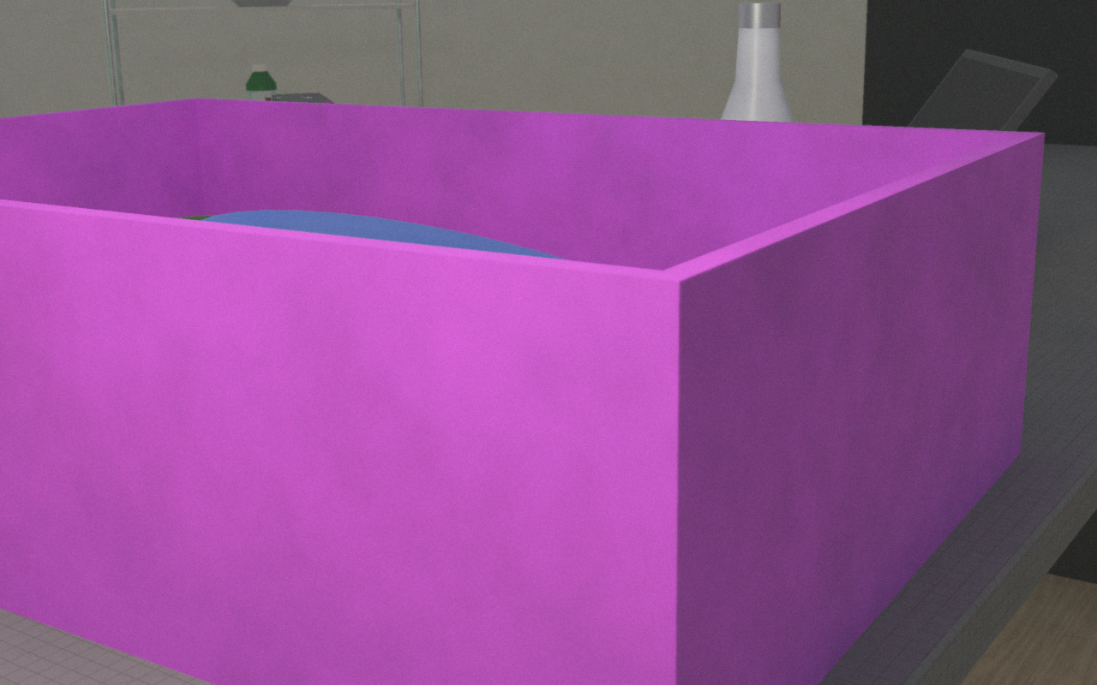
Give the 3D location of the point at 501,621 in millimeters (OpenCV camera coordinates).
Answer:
(-14, 85, 415)

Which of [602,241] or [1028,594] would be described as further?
[602,241]

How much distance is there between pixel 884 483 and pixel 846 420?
59 millimetres

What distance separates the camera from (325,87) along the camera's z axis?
154.31 inches

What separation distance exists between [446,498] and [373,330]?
0.185 ft

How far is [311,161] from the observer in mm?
934

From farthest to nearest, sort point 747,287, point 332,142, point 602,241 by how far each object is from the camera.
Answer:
1. point 332,142
2. point 602,241
3. point 747,287

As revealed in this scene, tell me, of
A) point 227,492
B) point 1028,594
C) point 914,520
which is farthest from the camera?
point 1028,594

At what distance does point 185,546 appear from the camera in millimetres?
488

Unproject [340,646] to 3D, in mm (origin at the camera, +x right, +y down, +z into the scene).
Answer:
(-70, 102, 456)

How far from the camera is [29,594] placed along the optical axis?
54.8cm

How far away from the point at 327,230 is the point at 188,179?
0.348 meters

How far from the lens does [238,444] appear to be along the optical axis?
1.511 feet

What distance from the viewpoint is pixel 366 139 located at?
90.4 cm

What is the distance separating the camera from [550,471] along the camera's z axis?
1.285 feet

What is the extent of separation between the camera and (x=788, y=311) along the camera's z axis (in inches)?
16.59

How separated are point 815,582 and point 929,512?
0.134 meters

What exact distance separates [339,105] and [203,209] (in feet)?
0.517

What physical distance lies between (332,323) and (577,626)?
120 millimetres

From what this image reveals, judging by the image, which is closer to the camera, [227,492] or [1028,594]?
[227,492]

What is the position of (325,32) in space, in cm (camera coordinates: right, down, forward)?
(-63.7, -88.4, 387.4)

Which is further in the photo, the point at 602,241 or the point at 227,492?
the point at 602,241

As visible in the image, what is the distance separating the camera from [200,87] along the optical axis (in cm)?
416.7
